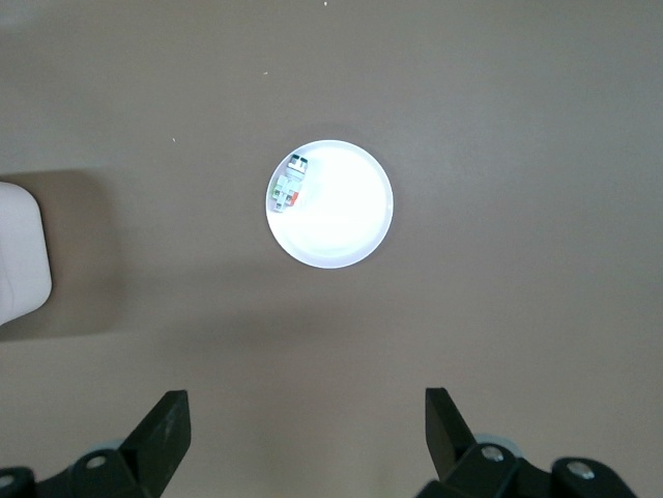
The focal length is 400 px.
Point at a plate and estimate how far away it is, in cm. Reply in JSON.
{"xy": [337, 222], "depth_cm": 59.9}
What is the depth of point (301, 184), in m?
0.59
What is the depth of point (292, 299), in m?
0.61
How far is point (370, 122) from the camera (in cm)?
58.4
